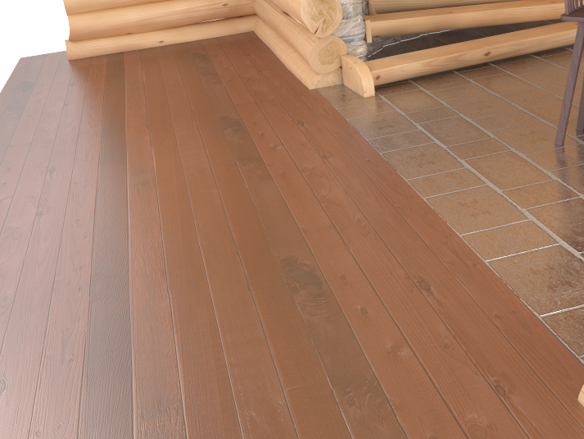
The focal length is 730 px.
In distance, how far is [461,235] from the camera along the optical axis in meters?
3.82

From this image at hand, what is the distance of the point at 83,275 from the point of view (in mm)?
3985

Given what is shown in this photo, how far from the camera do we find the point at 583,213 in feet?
12.7

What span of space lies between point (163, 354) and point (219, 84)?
436cm

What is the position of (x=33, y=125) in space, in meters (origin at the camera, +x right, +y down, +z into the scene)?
(-2.35, -0.86, 6.69)

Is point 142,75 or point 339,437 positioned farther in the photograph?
point 142,75

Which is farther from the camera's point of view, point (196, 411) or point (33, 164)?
point (33, 164)

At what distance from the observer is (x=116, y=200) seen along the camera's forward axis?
4.86 m

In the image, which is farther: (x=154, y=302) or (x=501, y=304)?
(x=154, y=302)

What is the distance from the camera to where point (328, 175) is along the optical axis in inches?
188

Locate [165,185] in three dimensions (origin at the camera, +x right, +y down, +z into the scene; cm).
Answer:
(-86, -23, 498)

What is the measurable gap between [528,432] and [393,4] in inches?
215

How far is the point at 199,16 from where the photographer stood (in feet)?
29.9

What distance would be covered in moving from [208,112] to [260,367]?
373cm

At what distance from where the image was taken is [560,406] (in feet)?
8.55

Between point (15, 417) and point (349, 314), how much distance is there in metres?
1.45

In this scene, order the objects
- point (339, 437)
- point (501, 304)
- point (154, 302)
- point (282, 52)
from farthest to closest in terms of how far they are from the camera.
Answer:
point (282, 52)
point (154, 302)
point (501, 304)
point (339, 437)

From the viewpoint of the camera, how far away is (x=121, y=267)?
400 cm

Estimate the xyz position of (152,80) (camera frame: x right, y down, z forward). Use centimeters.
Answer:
(-146, -146, 766)

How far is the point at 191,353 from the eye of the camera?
10.5 feet

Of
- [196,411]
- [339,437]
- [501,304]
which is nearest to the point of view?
[339,437]

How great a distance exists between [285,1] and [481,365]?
4894 mm

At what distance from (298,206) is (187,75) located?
3738mm
